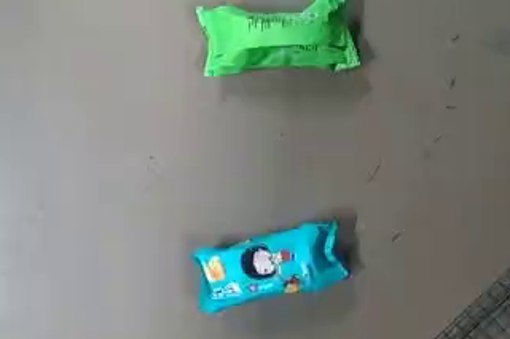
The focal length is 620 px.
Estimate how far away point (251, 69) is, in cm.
51.3
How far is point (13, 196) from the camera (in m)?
0.551
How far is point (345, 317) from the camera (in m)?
0.548
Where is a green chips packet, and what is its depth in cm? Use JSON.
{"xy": [279, 35], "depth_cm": 46.6}
